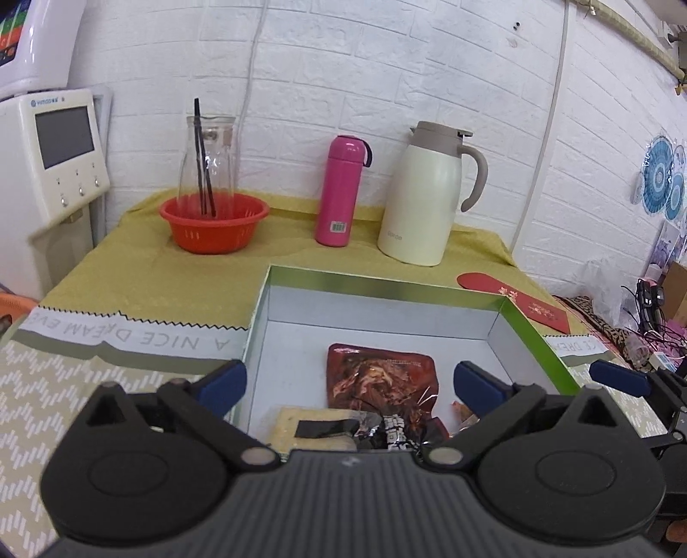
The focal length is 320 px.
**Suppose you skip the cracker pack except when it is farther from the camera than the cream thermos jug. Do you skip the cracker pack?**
yes

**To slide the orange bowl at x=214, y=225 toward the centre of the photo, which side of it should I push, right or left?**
left

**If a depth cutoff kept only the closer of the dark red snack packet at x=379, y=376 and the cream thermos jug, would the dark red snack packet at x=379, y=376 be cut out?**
no

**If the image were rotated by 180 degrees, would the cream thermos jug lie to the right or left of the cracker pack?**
left

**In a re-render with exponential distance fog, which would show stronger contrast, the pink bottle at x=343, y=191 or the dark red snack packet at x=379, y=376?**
the dark red snack packet

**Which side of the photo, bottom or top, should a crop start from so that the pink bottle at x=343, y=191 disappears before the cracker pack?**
top

